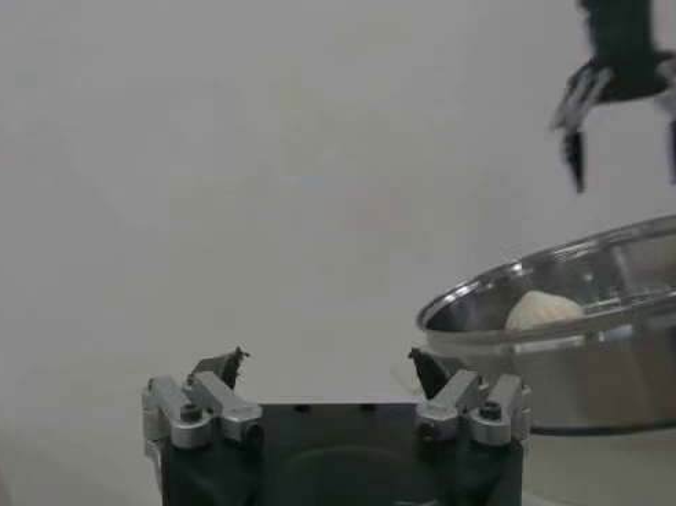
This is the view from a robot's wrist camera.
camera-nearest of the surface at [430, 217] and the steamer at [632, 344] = steamer at [632, 344]
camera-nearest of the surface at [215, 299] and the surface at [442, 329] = surface at [442, 329]
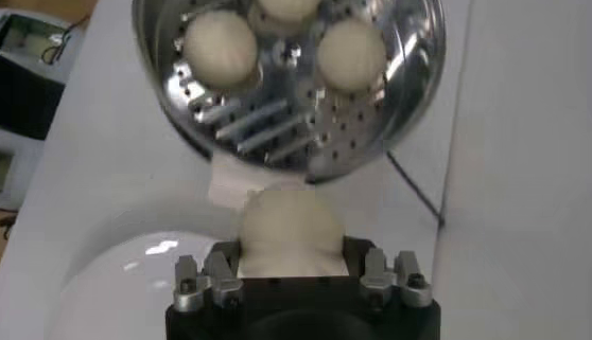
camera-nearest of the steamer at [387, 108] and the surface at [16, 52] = steamer at [387, 108]
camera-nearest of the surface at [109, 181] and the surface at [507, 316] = surface at [507, 316]
